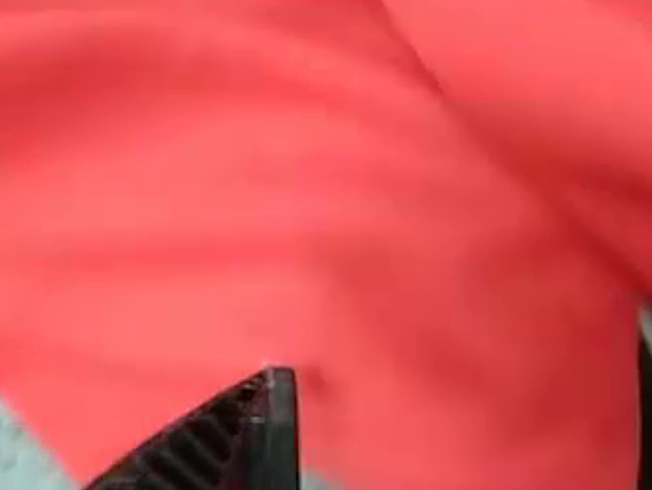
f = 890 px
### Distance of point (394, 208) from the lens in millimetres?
The distance between the camera and point (394, 208) comes out to 147 millimetres.

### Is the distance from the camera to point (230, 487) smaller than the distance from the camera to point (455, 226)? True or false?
true

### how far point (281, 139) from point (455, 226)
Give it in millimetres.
A string stretched from point (281, 139) to point (455, 226) would measure 32 millimetres.

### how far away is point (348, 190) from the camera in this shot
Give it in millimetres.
The camera sees point (348, 190) at a depth of 148 millimetres.

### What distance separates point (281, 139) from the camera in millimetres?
In camera coordinates, point (281, 139) has a depth of 148 millimetres.

